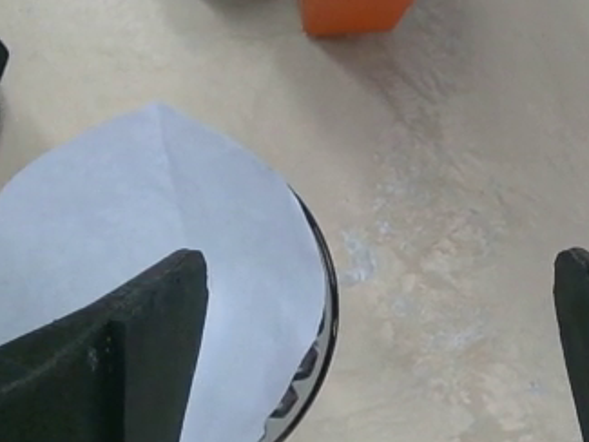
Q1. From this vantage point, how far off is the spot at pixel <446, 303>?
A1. It's 42.8 cm away.

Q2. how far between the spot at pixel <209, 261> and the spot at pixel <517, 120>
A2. They're about 28.6 cm apart.

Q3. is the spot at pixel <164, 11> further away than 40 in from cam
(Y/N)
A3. N.

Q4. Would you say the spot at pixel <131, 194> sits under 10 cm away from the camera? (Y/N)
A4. N.

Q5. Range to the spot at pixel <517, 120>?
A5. That's 42.8 cm.

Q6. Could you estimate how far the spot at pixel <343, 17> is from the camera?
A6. That's 38.8 cm.

